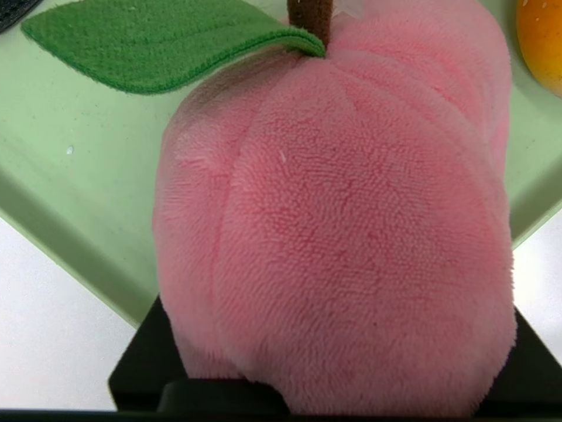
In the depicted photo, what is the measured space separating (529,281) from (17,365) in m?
0.215

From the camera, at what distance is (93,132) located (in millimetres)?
138

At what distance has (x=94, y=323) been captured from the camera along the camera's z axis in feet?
0.518

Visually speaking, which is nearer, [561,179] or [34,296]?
[561,179]

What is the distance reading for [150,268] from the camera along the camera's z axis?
148 mm

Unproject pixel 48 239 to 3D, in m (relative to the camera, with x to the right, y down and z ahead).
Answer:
(-0.082, 0.010, 0.135)

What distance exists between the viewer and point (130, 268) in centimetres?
14.8

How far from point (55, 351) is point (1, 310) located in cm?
2.8

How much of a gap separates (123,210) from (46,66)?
0.185 ft

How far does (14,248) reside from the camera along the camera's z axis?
0.502 feet

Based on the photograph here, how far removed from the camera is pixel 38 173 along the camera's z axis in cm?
14.3

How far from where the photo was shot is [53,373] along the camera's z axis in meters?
0.165

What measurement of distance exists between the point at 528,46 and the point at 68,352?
0.676 ft

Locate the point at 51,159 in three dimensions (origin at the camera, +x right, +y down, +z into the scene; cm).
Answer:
(-8.5, -1.9, 14.1)

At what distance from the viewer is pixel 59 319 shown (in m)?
0.159

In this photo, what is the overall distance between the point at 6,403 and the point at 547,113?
0.248 metres

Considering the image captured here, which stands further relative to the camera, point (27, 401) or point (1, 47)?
point (27, 401)

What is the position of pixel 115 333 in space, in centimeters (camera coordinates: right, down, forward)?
(-6.9, 5.1, 15.8)

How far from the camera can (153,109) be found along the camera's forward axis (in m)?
0.134

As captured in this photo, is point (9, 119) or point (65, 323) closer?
point (9, 119)
